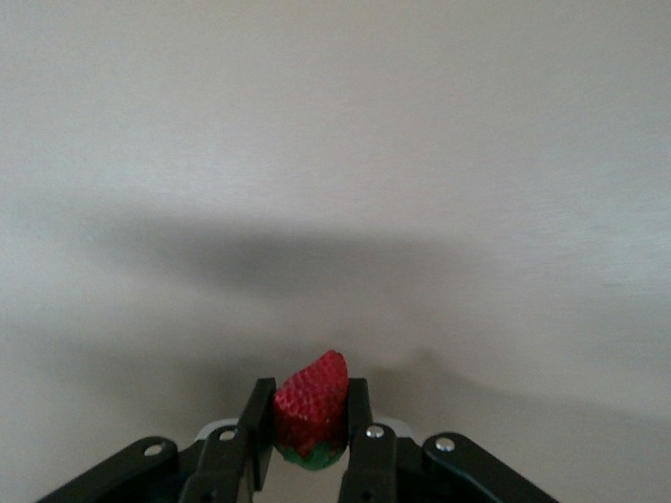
the strawberry at column 308, row 403 measured length: 3 centimetres
lens-to-strawberry at column 308, row 403 distance: 13 centimetres
